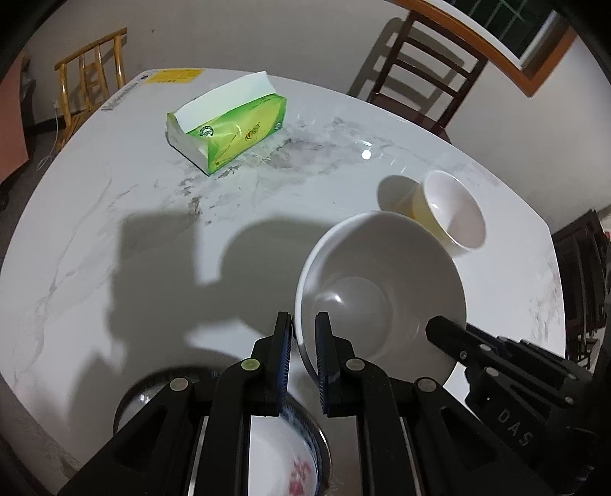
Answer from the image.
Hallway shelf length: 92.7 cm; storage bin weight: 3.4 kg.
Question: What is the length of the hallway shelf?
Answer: The hallway shelf is 92.7 cm long.

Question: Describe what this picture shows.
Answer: A black robot gripper is at a white bowl over a marble-look table, with a cup, a green pack and a plate nearby and chairs in the background.

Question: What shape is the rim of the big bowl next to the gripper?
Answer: Round

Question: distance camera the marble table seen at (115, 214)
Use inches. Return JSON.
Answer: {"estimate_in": 8.2}

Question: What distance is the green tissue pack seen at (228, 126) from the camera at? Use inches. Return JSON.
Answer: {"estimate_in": 8.6}

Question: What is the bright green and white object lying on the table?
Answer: It is a pack of tissues.

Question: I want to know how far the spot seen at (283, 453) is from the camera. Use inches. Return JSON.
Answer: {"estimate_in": 6.0}

